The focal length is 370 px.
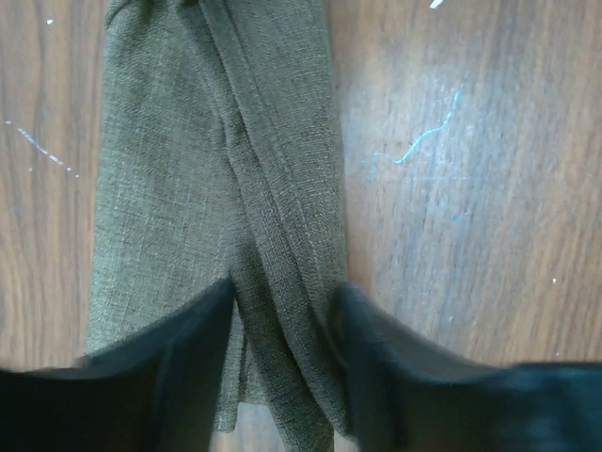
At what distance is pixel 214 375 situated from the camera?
0.374ft

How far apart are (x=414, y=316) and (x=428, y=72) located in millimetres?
109

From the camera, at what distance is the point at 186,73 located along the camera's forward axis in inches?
6.13

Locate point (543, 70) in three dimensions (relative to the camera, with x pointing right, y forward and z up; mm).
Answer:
(100, 153, 67)

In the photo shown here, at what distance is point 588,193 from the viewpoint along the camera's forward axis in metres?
0.157

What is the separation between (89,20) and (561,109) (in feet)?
0.702

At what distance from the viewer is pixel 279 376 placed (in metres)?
0.149

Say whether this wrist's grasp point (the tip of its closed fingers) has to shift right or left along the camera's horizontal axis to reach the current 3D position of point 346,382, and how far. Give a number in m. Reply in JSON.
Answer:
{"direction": "right", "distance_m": 0.023}

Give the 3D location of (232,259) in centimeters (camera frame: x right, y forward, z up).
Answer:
(-3.3, 16.2, -1.3)

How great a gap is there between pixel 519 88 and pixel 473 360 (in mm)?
123

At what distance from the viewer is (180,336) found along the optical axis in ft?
0.288

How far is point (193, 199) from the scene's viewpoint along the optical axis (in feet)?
0.549

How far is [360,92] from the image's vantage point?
16.1 centimetres

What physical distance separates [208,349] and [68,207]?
0.414 ft

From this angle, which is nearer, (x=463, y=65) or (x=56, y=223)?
(x=463, y=65)

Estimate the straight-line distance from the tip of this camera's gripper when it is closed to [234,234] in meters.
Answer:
0.036

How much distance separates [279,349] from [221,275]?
0.142 ft

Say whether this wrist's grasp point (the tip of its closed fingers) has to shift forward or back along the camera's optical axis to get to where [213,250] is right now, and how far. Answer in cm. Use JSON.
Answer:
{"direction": "forward", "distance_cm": 2.0}

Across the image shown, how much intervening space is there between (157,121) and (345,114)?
0.272 ft

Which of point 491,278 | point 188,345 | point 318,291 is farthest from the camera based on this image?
point 491,278

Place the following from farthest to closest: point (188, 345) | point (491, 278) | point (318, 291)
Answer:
point (491, 278) → point (318, 291) → point (188, 345)

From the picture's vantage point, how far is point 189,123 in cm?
16.1

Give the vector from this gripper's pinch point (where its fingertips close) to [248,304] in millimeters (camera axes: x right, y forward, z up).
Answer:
(-16, 5, -7)

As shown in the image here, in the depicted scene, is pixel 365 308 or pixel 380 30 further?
pixel 380 30

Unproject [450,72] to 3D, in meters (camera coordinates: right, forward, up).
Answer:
(0.061, 0.156, 0.067)

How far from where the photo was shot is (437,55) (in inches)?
6.13

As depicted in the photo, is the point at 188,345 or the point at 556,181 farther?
the point at 556,181
